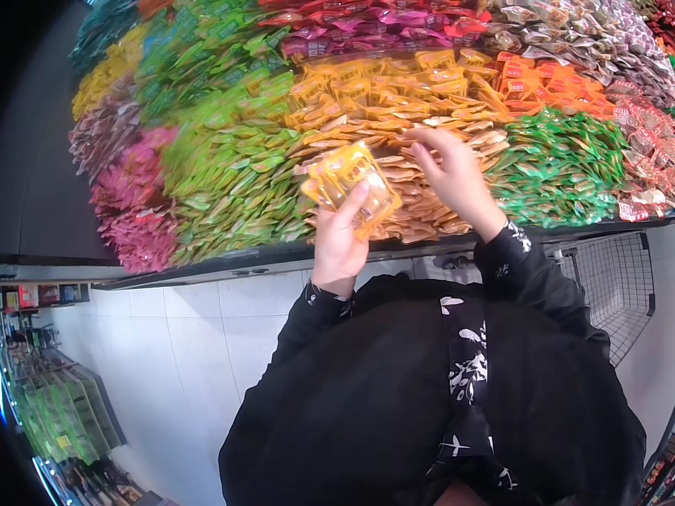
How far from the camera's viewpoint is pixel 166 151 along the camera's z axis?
0.393 meters

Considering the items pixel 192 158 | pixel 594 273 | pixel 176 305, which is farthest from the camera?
pixel 176 305

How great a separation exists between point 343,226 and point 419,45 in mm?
305

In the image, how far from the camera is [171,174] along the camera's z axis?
406 millimetres

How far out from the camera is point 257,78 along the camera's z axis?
337mm

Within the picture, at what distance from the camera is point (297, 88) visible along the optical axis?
350 mm

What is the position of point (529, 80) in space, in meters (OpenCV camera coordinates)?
(0.287, -0.283, 0.259)

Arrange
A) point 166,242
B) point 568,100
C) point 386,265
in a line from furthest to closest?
point 386,265 → point 166,242 → point 568,100

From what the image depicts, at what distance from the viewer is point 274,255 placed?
0.700 meters

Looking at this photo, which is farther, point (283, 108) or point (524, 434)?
point (283, 108)

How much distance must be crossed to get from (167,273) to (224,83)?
0.722 meters

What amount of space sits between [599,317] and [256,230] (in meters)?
1.325

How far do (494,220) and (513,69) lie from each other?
0.272 metres

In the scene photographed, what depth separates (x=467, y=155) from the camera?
24.2 centimetres

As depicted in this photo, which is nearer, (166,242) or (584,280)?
(166,242)

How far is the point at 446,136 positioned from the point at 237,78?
1.082ft

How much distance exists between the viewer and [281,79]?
0.339 meters

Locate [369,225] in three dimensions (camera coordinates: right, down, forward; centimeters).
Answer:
(4.0, -3.5, 32.0)

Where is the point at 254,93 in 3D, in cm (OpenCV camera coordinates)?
(-14.6, -26.0, 35.6)

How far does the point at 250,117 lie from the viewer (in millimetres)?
374

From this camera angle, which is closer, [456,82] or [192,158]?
[456,82]

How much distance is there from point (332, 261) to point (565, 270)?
3.251ft

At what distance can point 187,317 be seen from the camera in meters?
1.581
